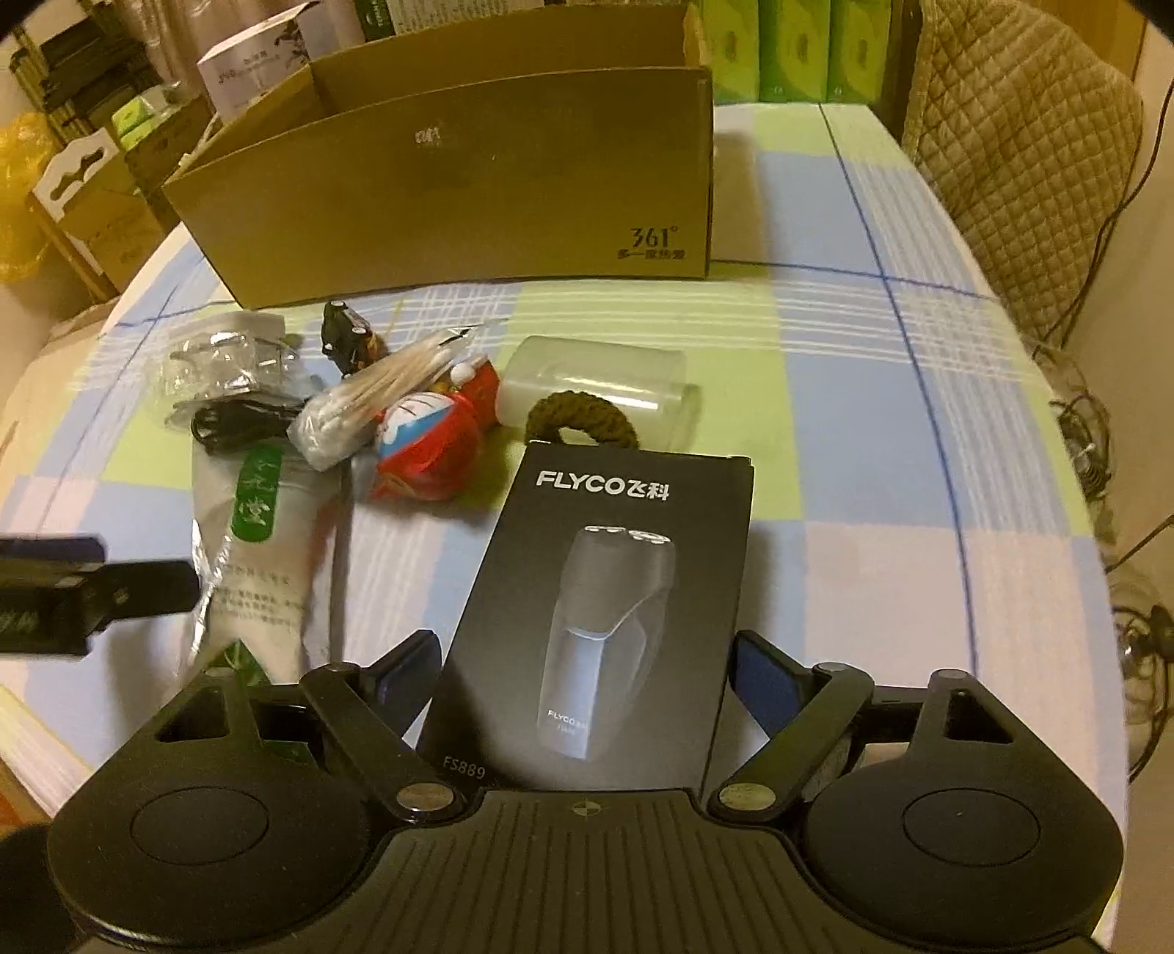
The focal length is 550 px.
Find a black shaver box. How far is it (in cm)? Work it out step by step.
Position in the image: (610, 588)
Opposite edges: (465, 605), (730, 642)
Apparent size = sqrt((730 - 465)**2 + (642 - 605)**2) = 268 px
Physical size ~ 6.7 cm
Distance = focal length * physical size / apparent size = 550 * 6.7 / 268 = 13.8 cm
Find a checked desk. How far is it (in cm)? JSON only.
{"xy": [881, 470], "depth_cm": 21.8}
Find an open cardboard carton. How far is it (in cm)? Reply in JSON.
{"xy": [470, 184], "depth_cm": 24.3}
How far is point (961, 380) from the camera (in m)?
0.238
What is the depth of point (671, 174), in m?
0.229
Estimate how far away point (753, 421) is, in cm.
23.8
